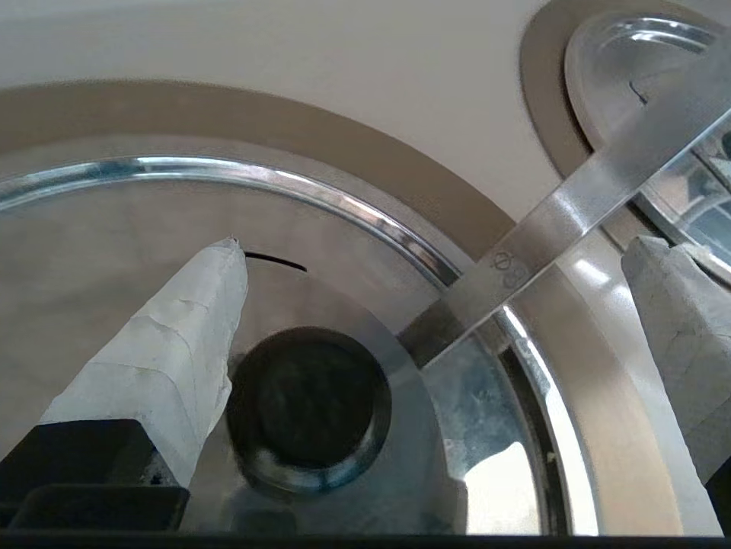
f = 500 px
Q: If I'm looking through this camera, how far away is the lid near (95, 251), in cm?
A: 16.5 centimeters.
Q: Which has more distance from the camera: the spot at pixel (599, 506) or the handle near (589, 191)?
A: The spot at pixel (599, 506).
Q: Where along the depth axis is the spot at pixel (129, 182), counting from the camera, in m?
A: 0.179 meters.
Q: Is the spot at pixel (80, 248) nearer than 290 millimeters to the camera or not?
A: Yep.
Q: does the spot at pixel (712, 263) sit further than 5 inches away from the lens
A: Yep.
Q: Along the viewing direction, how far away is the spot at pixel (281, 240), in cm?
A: 18.6 centimeters.
